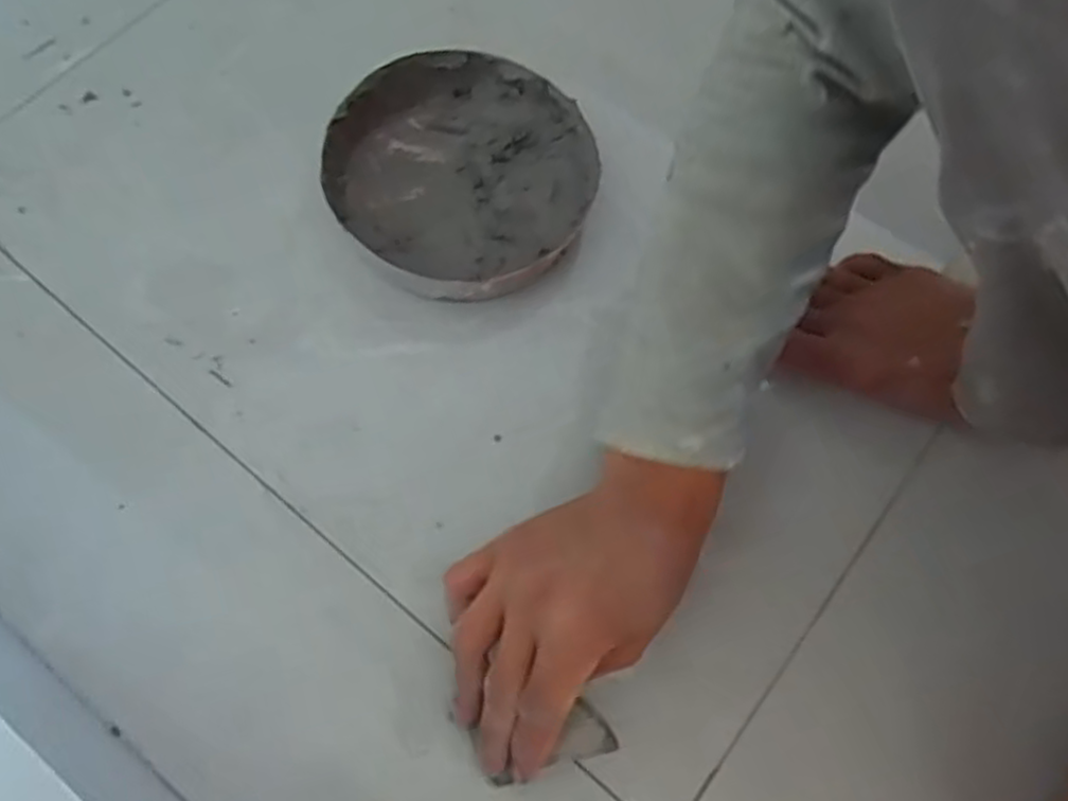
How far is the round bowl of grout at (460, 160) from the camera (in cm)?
50.3
